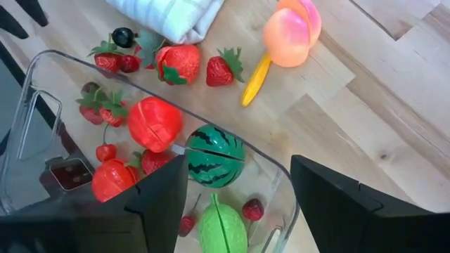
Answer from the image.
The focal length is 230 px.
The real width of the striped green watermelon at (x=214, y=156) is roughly 5.7 centimeters.
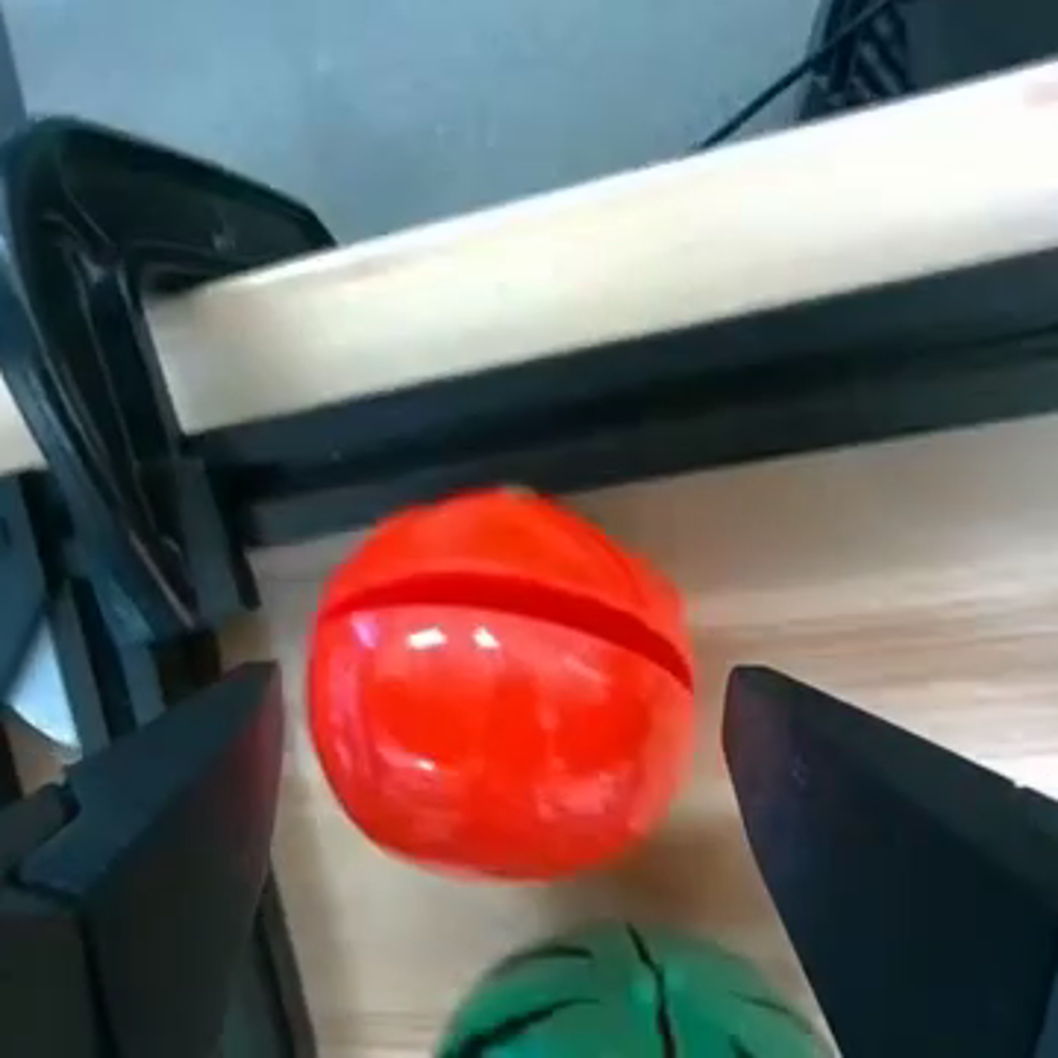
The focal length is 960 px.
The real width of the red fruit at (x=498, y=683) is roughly 5.0 centimeters.
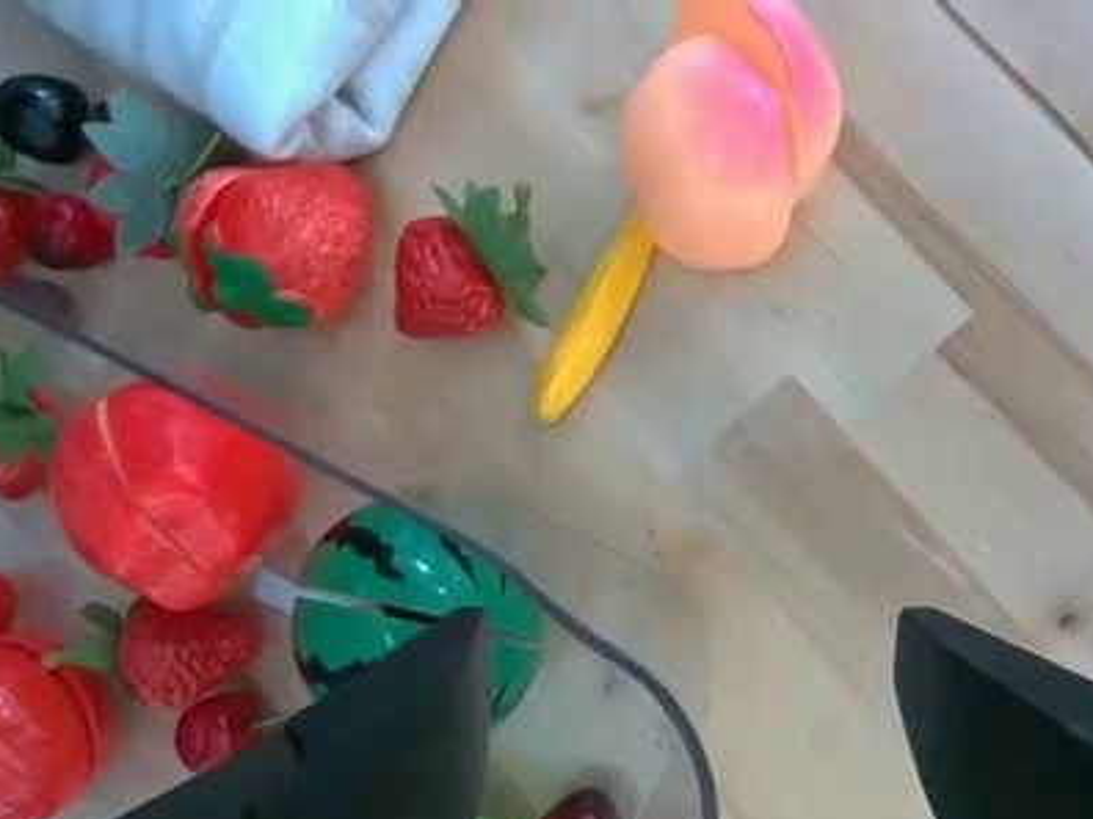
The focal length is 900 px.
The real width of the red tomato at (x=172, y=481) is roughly 5.4 centimeters.
